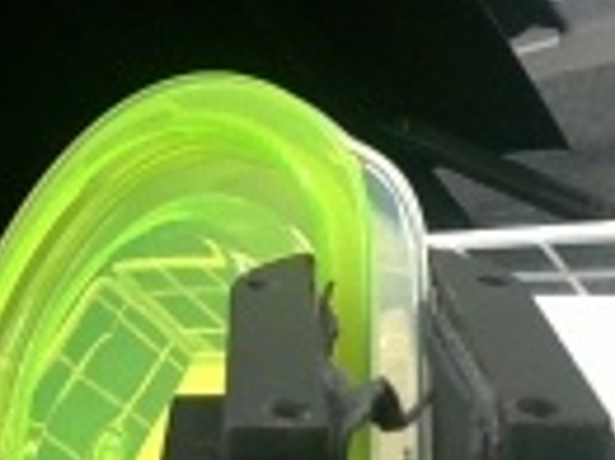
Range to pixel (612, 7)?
1.9 meters

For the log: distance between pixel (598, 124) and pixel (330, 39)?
0.5 meters

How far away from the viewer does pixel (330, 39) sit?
1.4 meters

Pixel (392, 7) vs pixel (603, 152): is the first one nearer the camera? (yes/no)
yes

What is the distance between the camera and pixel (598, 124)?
1.7 meters

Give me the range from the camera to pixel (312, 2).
1.4 meters

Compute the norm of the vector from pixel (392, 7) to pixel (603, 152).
0.5 meters

